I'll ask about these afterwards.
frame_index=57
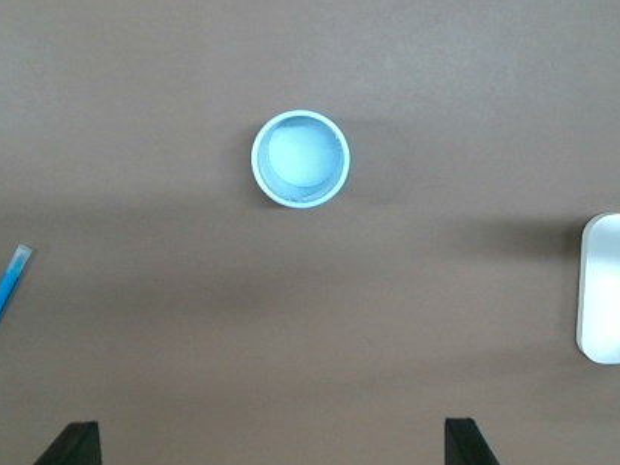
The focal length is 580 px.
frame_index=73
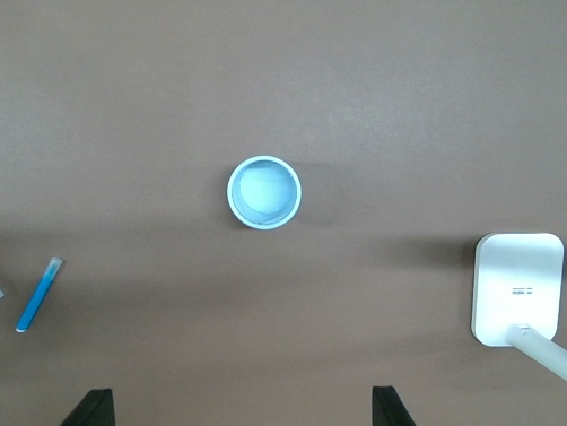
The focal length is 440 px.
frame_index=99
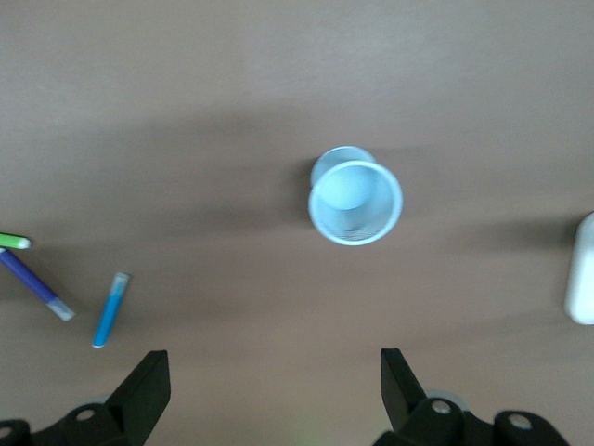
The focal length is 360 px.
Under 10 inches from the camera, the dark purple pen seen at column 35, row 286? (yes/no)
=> no
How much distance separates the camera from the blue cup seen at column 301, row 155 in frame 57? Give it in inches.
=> 24.4
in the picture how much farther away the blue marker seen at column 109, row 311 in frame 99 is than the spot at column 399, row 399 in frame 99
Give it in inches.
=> 15.3
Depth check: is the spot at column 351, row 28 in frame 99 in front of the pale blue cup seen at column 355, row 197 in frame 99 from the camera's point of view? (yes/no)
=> yes
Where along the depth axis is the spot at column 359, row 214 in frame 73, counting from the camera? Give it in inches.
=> 25.0
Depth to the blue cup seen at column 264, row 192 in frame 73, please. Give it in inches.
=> 24.5
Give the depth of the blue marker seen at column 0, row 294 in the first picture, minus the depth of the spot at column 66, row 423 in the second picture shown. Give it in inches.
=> 21.1
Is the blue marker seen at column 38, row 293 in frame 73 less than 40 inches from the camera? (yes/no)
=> yes
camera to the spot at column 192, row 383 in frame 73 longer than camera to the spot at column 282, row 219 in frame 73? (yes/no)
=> yes
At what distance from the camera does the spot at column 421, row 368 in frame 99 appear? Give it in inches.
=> 21.7
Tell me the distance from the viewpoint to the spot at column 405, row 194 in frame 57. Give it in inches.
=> 24.9
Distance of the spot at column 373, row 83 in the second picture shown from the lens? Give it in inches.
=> 24.1
